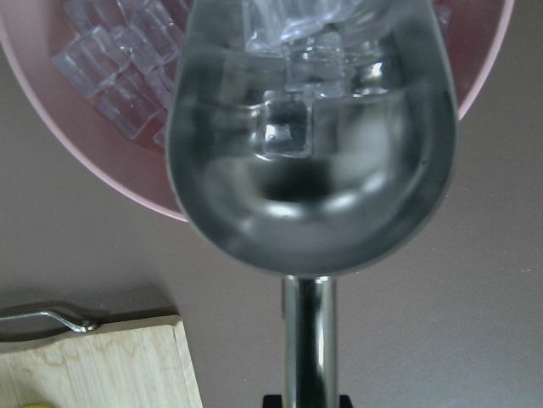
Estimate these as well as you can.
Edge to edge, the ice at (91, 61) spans 3 cm.
